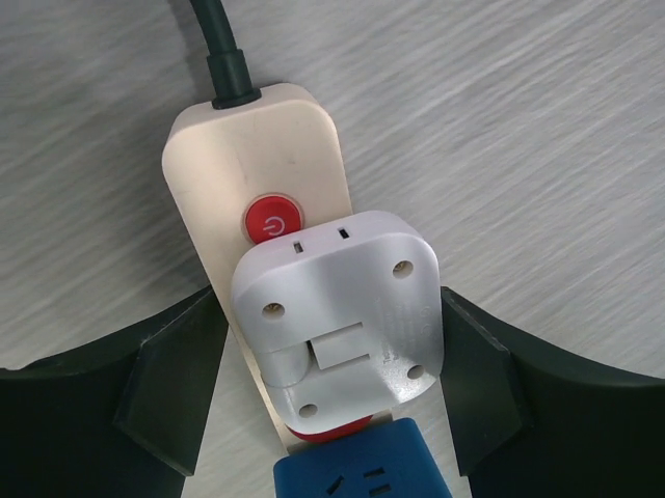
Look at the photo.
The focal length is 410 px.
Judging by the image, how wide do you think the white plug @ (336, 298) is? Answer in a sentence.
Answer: To grasp the white plug @ (336, 298), the gripper must open about 5.4 centimeters.
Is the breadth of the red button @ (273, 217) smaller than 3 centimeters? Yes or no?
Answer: Yes
